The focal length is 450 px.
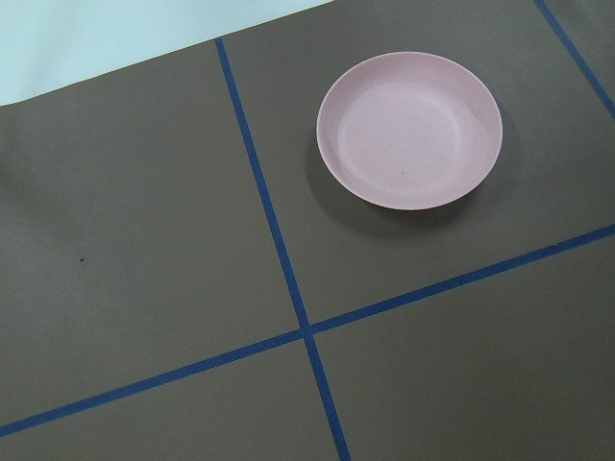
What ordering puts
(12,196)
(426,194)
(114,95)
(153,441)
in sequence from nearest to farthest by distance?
(153,441), (426,194), (12,196), (114,95)

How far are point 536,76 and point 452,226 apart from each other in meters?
0.221

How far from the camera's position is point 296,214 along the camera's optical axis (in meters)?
0.502

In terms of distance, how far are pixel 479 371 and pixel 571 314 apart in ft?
0.358

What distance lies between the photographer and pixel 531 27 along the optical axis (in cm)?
55.4

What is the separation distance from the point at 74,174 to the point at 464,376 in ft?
1.633

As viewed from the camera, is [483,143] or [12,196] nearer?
[483,143]

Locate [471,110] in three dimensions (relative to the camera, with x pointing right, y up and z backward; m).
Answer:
(0.188, 0.139, -0.512)

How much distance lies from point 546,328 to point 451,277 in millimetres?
101

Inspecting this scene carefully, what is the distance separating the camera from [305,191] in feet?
1.673

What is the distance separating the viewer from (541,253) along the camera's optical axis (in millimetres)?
462

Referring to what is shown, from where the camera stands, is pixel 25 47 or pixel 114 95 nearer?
pixel 114 95

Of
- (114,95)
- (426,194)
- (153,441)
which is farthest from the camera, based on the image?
(114,95)

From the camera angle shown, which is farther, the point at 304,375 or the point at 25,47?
the point at 25,47

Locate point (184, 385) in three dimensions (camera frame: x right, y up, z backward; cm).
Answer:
(-12.4, -15.5, -45.1)

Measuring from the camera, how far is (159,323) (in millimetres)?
475

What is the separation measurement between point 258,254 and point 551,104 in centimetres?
38.0

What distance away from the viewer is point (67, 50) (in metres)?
0.629

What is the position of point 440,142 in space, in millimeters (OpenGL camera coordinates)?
(152, 103, -510)

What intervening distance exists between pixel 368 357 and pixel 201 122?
34.2 centimetres

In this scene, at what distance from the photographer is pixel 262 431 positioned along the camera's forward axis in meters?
0.431

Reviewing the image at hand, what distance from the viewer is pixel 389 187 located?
0.497m

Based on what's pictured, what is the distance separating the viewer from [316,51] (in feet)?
1.878
